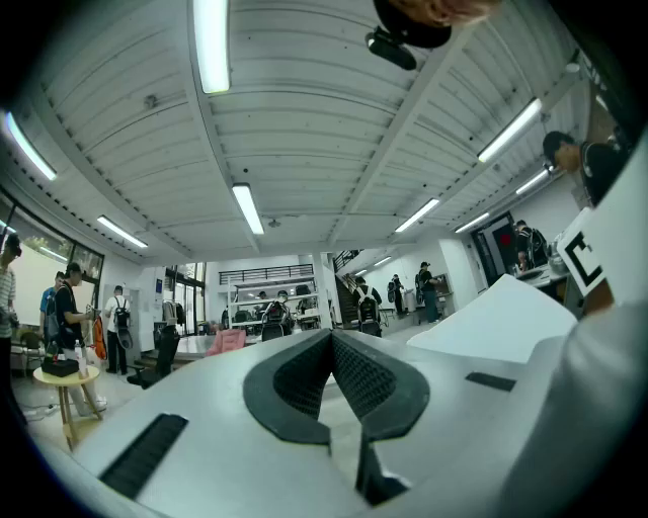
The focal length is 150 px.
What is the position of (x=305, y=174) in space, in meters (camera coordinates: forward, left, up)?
(1.931, 0.309, 1.126)

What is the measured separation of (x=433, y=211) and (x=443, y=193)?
752 millimetres

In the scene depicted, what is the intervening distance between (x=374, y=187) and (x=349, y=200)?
1.553ft

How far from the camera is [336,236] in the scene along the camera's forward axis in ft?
11.812

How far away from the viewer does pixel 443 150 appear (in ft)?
5.343

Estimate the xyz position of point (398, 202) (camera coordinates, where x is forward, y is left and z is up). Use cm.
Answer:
(287.4, -144.5, 110.3)

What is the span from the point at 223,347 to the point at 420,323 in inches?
197.62

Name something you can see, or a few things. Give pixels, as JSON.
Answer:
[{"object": "sheet", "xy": [495, 325]}]

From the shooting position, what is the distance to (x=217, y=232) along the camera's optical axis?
276.4 centimetres

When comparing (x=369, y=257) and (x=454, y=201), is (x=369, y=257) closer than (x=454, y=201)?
No

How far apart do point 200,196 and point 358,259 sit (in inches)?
220.18

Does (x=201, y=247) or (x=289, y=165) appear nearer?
(x=289, y=165)

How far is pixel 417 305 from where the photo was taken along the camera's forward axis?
16.098ft

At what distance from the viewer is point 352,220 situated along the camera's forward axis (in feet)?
10.961

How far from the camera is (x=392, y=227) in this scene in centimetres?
398.8

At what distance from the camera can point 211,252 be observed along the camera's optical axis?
3.430 m

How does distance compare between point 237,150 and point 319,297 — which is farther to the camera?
point 319,297

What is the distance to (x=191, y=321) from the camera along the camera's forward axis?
5.306 metres
